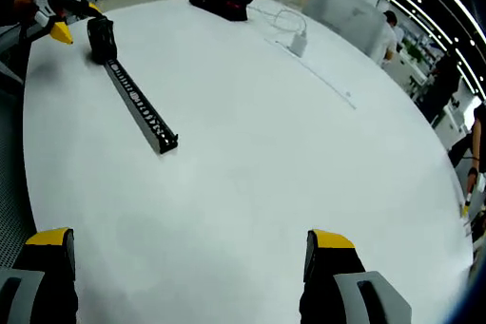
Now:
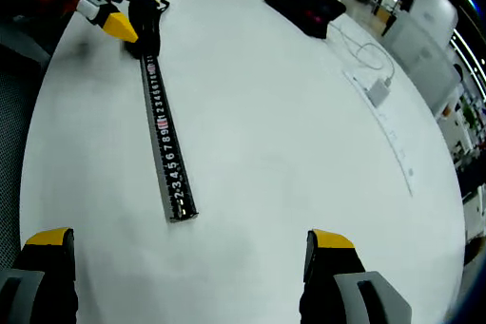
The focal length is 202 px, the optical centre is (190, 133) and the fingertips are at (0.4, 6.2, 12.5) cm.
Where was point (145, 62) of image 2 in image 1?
[109, 64]
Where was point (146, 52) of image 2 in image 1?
[107, 58]
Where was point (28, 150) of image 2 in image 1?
[26, 155]
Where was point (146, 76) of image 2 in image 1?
[114, 74]
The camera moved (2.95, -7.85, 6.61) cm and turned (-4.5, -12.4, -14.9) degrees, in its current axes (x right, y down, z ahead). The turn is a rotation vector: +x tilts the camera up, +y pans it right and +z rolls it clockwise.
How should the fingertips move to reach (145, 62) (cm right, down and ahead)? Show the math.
Match in image 1: (109, 64)
Lens distortion: too large to triangulate
Depth ≈ 27.2 cm
Right of the camera ≈ -6.3 cm
Down from the camera ≈ -10.2 cm
From the fingertips = (right, down, depth) − fingertips = (-6.3, -10.2, 27.2) − (0.4, 6.2, 12.5) = (-6.7, -16.4, 14.7) cm
If I closed now, would that point be between the fingertips? no
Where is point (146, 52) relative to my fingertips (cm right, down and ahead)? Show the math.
Match in image 1: (107, 58)
Lens distortion: too large to triangulate
Depth ≈ 28.3 cm
Right of the camera ≈ -6.5 cm
Down from the camera ≈ -12.2 cm
From the fingertips = (right, down, depth) − fingertips = (-6.5, -12.2, 28.3) − (0.4, 6.2, 12.5) = (-6.9, -18.4, 15.8) cm
If I closed now, would that point be between the fingertips? no
